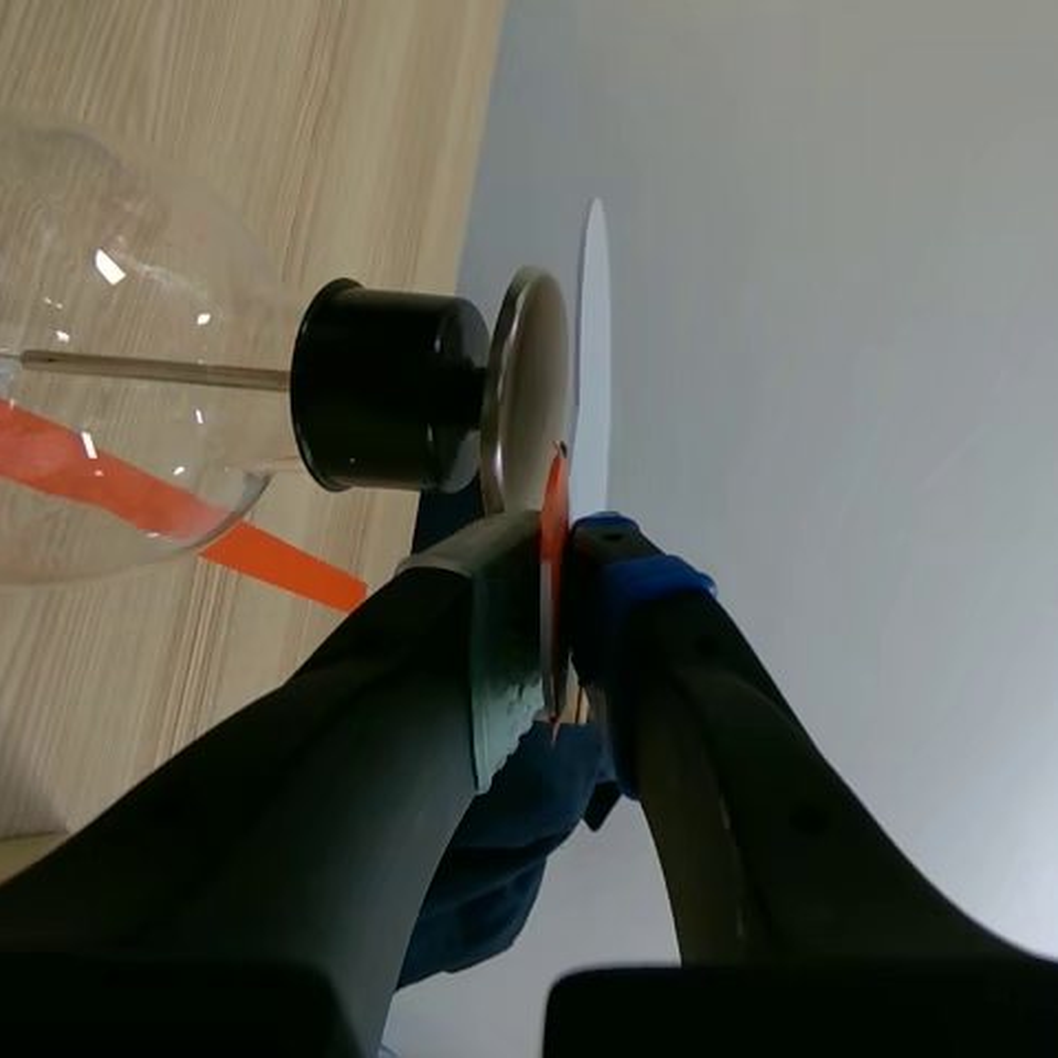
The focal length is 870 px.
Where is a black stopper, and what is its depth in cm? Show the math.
Location: (389, 364)
Endpoints: (378, 486), (396, 295)
Apparent size = √((396 - 378)² + (486 - 295)²) = 192 px
True size ≈ 3.4 cm
Distance from the camera = focal length · true size / apparent size = 870 · 3.4 / 192 = 15.4 cm
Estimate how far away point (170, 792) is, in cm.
6.5
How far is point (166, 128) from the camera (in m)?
0.28
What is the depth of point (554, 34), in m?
0.67
